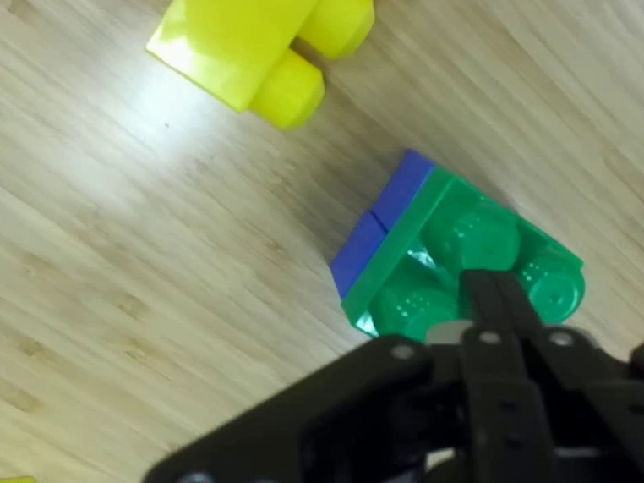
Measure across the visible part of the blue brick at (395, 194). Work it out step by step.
Actual size ~ 3.0 cm
Opposite edges: (378, 221), (422, 156)
Apparent size = sqrt((422 - 378)**2 + (221 - 156)**2) = 78 px
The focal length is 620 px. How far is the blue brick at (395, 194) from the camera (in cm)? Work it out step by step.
Distance from the camera = focal length * actual size / apparent size = 620 * 3.0 / 78 = 23.8 cm
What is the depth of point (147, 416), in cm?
28.0
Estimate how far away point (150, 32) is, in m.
0.230
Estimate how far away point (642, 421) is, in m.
0.095
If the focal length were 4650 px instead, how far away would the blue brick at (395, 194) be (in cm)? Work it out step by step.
Distance from the camera = focal length * actual size / apparent size = 4650 * 3.0 / 78 = 178.8 cm
